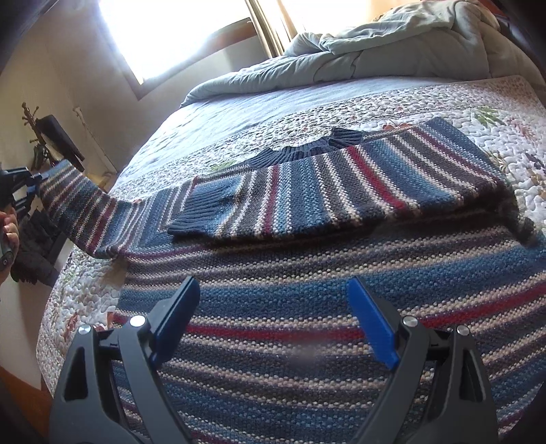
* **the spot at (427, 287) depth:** 0.116 m
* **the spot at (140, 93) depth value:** 1.499 m
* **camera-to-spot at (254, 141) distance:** 0.432 m
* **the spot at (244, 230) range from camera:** 0.207 m
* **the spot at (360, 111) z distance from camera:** 0.355 m
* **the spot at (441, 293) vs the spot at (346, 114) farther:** The spot at (346, 114)
